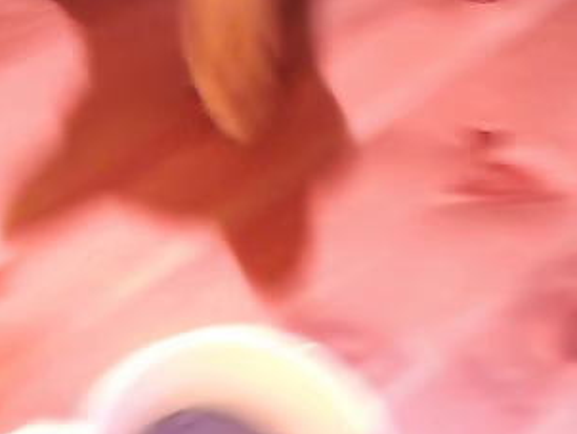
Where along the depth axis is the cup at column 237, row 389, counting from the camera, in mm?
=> Approximately 258 mm.
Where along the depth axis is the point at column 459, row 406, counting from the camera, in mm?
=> Approximately 328 mm.
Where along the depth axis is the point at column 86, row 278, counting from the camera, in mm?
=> Approximately 343 mm.
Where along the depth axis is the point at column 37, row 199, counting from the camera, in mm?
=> Approximately 364 mm.
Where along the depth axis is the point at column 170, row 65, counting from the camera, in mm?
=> Approximately 424 mm.
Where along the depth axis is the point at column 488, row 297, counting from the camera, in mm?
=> Approximately 360 mm.
